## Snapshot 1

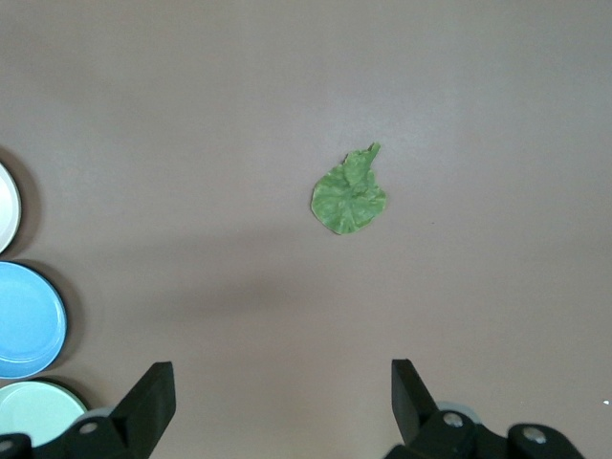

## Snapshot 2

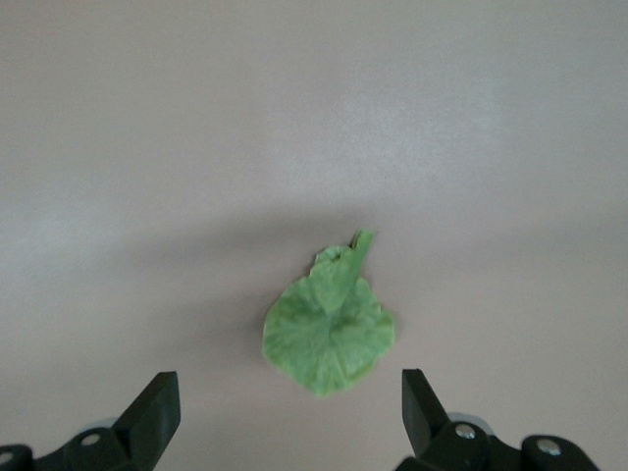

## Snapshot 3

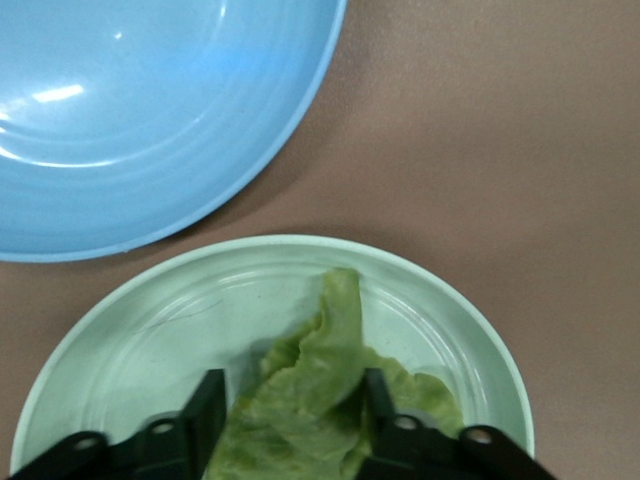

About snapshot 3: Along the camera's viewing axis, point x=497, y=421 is 16.7 centimeters out.
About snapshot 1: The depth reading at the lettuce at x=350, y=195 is 58.3 centimeters.
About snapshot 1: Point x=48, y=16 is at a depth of 54.9 centimeters.
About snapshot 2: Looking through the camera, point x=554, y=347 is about 33.5 centimeters away.
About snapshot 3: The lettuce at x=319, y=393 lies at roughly 14.7 centimeters from the camera.
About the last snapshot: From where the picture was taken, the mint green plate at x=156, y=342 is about 16.2 centimeters away.
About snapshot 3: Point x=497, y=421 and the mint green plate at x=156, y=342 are 14.9 centimeters apart.
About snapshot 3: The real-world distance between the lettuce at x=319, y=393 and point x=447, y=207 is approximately 9.1 centimeters.
